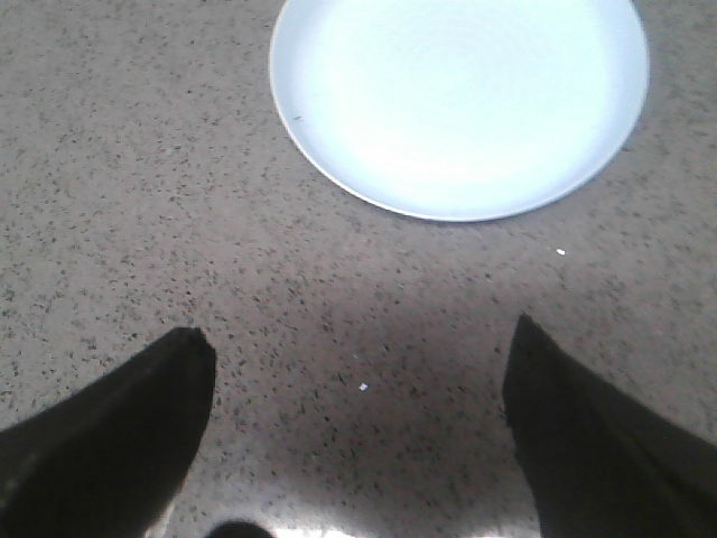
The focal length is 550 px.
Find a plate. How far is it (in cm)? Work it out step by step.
Pixel: (446, 109)
Edge pixels: (278, 110), (640, 110)
Apparent span = 640 - 278 = 362 px
Physical span ≈ 17.2 cm
Depth = focal length · physical span / apparent span = 550 · 17.2 / 362 = 26.1 cm
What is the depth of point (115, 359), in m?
0.256
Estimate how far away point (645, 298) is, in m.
0.243
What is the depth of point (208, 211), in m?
0.280
